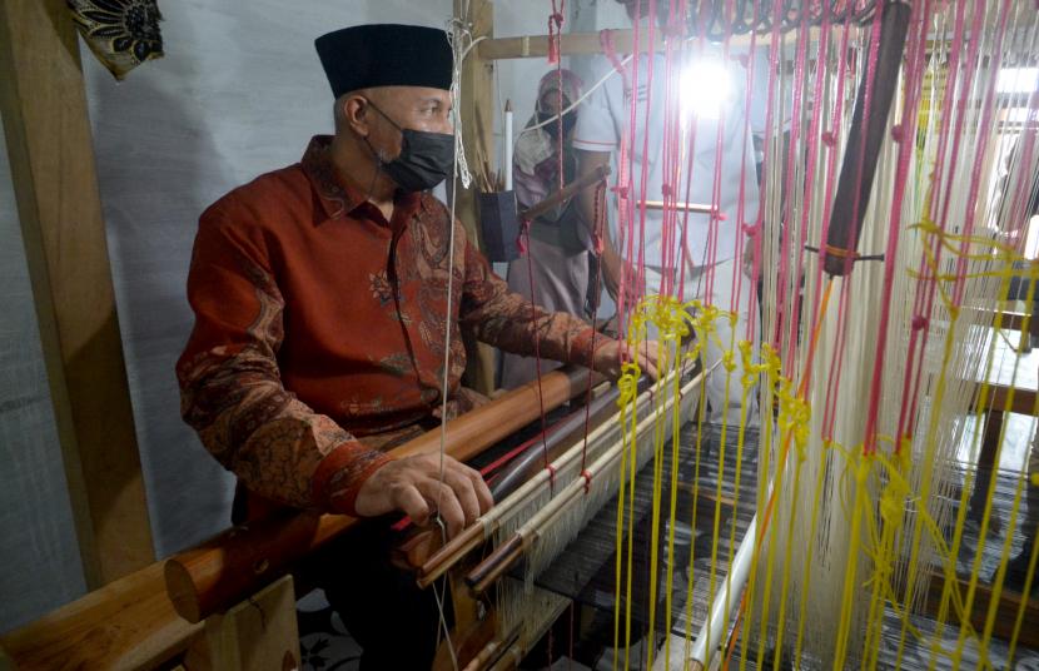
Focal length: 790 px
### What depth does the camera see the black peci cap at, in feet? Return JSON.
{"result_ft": 4.7}

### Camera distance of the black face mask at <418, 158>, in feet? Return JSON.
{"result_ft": 4.8}

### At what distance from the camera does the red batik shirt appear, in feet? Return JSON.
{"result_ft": 4.8}

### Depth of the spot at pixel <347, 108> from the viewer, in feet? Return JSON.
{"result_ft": 4.8}

